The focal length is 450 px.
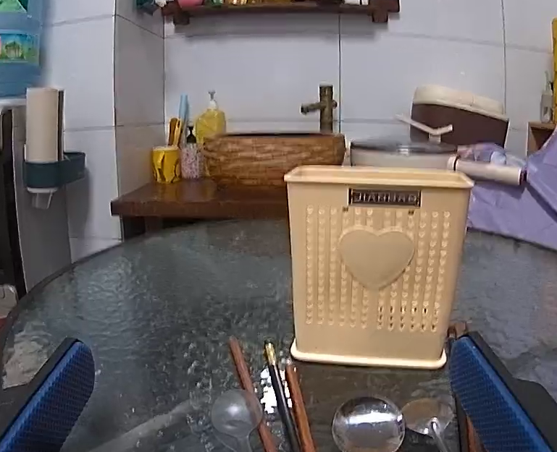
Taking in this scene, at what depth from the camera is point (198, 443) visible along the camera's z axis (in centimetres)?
26.8

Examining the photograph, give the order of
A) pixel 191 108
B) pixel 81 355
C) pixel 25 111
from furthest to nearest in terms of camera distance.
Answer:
pixel 191 108
pixel 25 111
pixel 81 355

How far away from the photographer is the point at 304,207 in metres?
0.334

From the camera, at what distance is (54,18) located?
1008mm

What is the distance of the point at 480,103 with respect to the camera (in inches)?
46.80

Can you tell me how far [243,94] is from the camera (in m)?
1.426

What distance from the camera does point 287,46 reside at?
1381 mm

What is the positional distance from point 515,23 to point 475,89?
1.005 feet

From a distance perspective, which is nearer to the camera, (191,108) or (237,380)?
(237,380)

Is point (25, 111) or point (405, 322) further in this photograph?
point (25, 111)

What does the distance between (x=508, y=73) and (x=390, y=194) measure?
1.360 m

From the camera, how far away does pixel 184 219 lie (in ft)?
3.554

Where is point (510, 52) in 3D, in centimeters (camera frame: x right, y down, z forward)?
(81.9, -60.3, 132.8)

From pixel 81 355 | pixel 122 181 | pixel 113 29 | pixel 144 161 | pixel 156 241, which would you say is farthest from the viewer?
pixel 144 161

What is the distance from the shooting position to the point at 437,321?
337 millimetres

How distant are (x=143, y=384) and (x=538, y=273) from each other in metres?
0.523

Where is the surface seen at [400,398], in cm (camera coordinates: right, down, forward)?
(9.2, 13.2, 31.3)

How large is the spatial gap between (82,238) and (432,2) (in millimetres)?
1340

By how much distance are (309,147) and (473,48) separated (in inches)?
30.64

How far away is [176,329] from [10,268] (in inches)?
27.69

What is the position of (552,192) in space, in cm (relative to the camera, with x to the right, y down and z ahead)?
(63.8, -7.2, 89.6)

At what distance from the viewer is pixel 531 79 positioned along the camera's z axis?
4.410 feet
